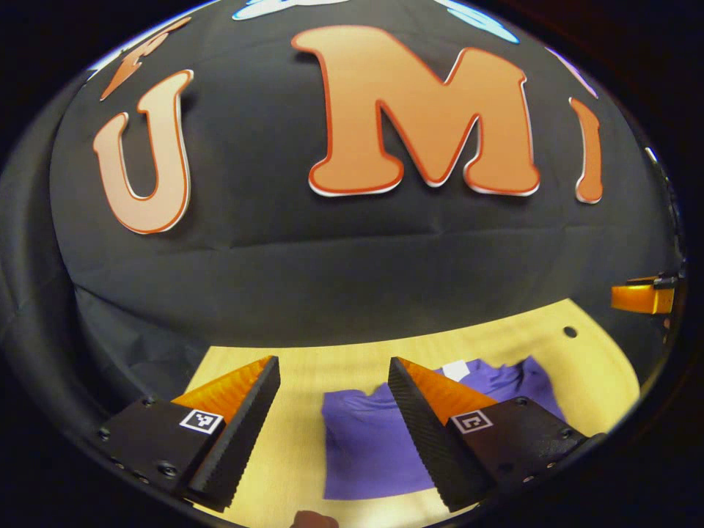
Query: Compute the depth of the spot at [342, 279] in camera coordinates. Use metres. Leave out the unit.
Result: 0.378
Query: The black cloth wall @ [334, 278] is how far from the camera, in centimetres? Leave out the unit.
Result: 37.5
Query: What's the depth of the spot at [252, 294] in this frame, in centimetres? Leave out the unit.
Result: 38.9
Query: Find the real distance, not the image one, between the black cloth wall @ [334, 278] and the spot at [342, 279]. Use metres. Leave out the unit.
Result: 0.015
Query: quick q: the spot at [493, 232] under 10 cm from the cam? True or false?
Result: False.
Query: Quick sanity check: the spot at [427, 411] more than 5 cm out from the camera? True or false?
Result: True.
